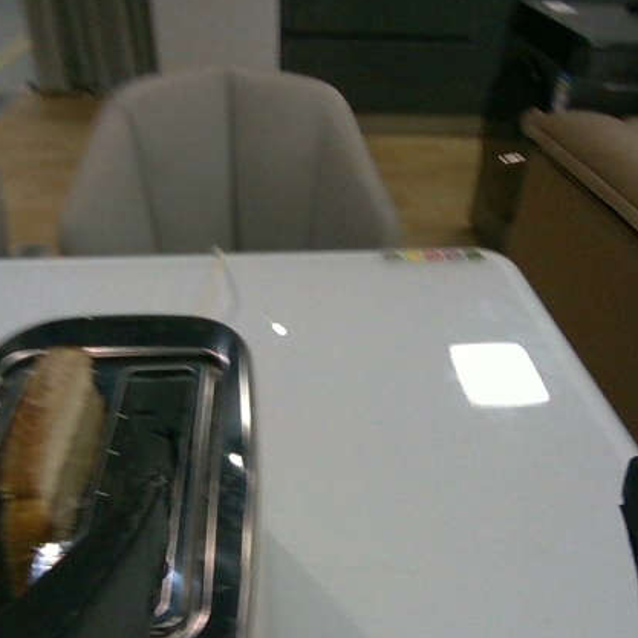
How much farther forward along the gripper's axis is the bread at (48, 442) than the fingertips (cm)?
12.3 centimeters.
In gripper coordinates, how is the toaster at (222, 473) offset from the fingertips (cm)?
Left 5.4 centimeters, down 12.2 centimeters, forward 13.4 centimeters.
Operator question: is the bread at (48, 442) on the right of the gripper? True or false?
False.
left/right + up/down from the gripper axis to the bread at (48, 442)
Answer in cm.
Left 12.4 centimeters, down 9.5 centimeters.
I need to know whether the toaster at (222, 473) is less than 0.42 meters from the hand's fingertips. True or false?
True.
